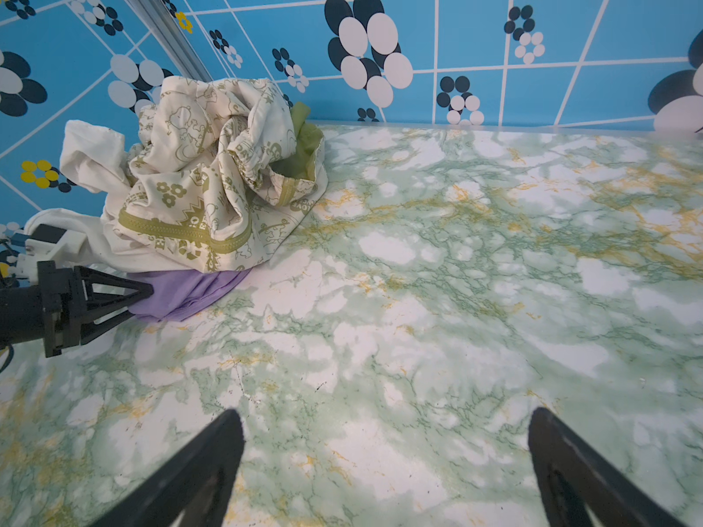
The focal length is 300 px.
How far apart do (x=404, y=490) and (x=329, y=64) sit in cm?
62.4

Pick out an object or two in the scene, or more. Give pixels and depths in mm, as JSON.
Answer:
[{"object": "printed cloth", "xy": [203, 191], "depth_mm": 379}]

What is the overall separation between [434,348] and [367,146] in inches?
14.37

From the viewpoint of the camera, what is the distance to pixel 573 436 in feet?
0.233

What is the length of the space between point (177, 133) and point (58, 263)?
0.217m

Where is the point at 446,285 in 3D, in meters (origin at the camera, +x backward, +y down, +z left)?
(-0.334, 0.023, -0.112)

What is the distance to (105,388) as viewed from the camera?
432 mm

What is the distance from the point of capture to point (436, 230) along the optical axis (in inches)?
14.91

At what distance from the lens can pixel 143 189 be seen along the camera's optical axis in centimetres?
39.2

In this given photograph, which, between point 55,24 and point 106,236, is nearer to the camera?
point 106,236

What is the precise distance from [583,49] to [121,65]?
840 mm

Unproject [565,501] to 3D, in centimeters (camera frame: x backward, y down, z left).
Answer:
(-7.3, 5.9, -5.6)

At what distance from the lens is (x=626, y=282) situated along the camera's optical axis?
0.873 ft

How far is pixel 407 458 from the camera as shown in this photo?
0.261 metres

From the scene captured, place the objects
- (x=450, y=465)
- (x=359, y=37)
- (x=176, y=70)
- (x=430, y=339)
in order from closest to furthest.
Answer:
(x=450, y=465), (x=430, y=339), (x=359, y=37), (x=176, y=70)

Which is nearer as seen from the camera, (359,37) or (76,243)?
(76,243)

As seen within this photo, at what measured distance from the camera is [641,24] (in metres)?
0.303

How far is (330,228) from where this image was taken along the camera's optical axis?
0.448 metres
